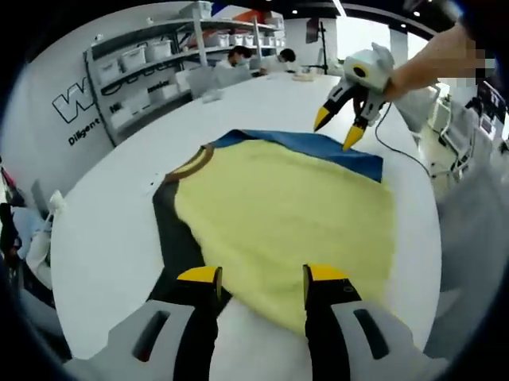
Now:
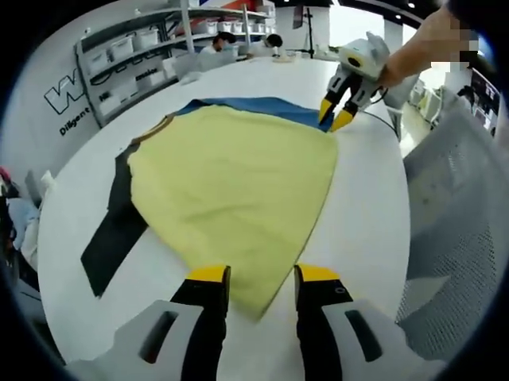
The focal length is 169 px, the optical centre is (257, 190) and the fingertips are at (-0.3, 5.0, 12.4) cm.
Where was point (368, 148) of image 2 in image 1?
[404, 188]
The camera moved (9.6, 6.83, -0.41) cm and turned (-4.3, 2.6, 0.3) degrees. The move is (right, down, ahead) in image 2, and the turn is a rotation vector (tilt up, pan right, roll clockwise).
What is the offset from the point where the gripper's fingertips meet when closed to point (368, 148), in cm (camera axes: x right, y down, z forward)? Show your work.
Same point in image 1: (404, 188)
Lens distortion: too large to triangulate
Depth ~ 24.0 cm
Right of the camera ~ 19.1 cm
Down from the camera ~ -7.3 cm
Offset = (right, down, depth) - fingertips = (19.1, -7.3, 24.0) - (-0.3, 5.0, 12.4) = (19.4, -12.3, 11.6) cm
Between the fingers? no
